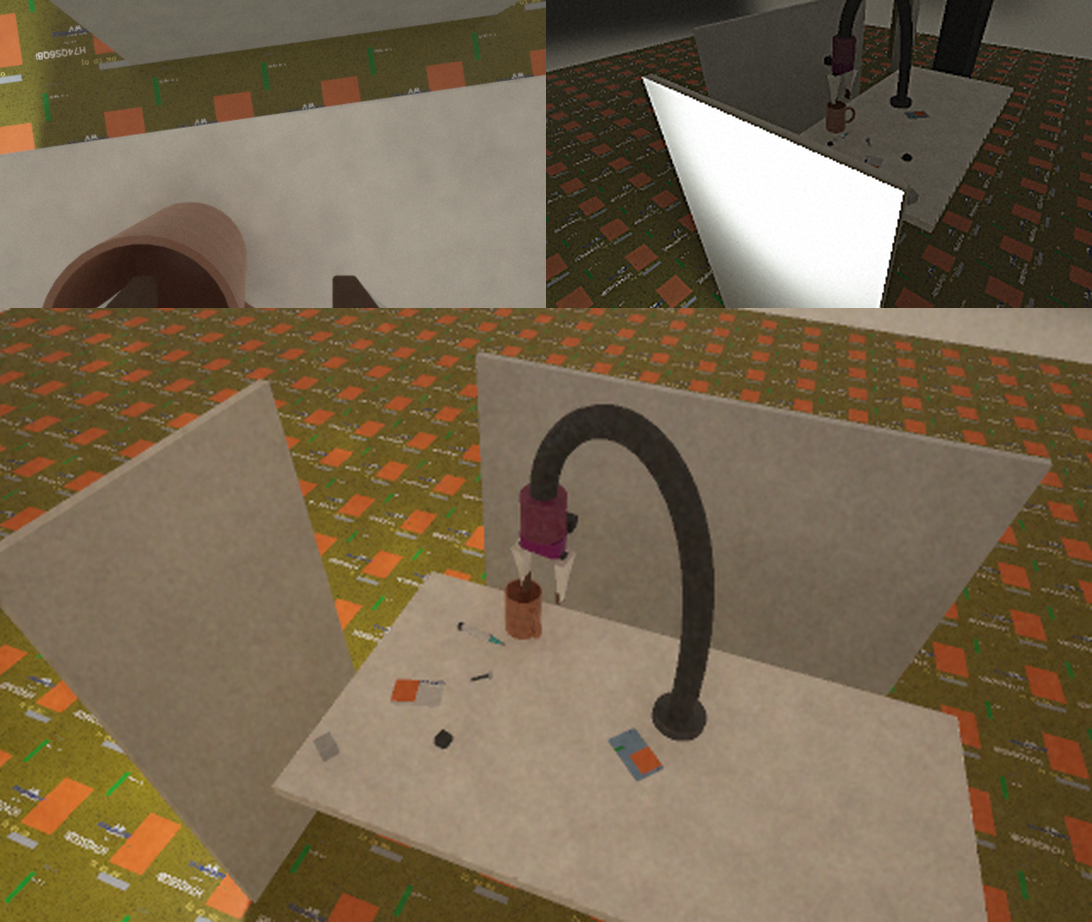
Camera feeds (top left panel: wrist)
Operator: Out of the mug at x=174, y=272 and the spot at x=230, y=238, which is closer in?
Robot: the spot at x=230, y=238
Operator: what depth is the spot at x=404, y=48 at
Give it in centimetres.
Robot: 99.9 centimetres
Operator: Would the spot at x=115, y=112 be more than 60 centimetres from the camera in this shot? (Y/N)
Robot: Y
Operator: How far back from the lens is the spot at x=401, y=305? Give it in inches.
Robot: 8.5 inches
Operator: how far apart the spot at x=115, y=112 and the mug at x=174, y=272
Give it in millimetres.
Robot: 853 millimetres
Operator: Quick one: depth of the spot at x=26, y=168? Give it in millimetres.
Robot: 205 millimetres
